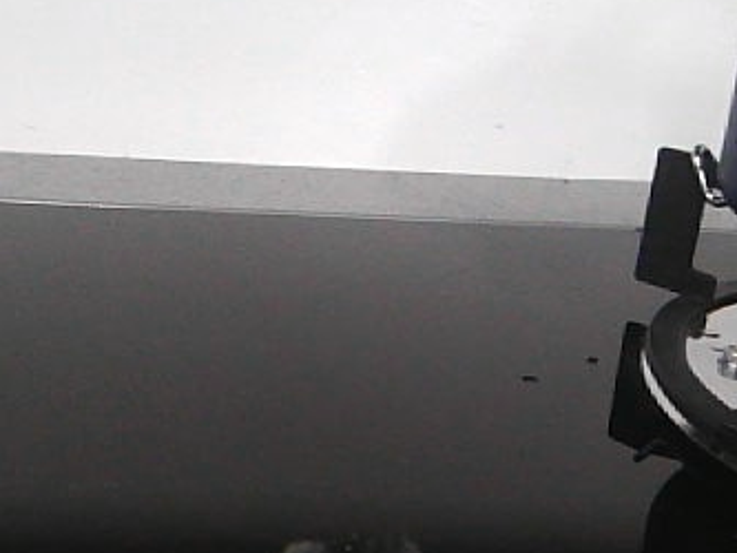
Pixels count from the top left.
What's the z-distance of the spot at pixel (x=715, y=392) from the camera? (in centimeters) 33.1 centimetres
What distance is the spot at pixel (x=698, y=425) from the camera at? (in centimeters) 31.2 centimetres
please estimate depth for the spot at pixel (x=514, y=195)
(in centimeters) 54.7 centimetres
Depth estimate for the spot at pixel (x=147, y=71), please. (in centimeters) 54.8 centimetres
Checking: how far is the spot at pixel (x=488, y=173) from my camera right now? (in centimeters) 58.4 centimetres
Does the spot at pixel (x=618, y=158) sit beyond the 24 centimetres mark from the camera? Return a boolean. true
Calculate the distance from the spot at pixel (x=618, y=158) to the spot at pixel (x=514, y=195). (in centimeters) 7.6 centimetres
